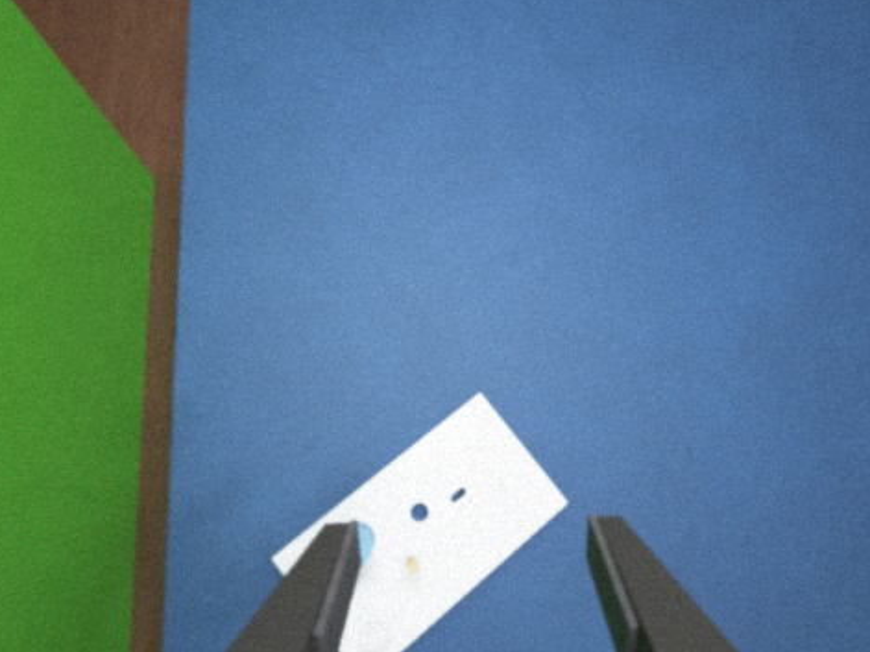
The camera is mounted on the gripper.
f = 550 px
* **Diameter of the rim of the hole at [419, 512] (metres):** 0.015
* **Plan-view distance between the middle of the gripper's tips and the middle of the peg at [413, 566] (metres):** 0.042
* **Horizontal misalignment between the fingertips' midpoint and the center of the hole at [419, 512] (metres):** 0.008
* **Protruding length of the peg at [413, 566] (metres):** 0.026
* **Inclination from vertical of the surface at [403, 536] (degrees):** 90
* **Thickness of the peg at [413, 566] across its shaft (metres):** 0.009
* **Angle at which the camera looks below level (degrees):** 74
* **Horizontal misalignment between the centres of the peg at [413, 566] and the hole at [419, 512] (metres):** 0.034
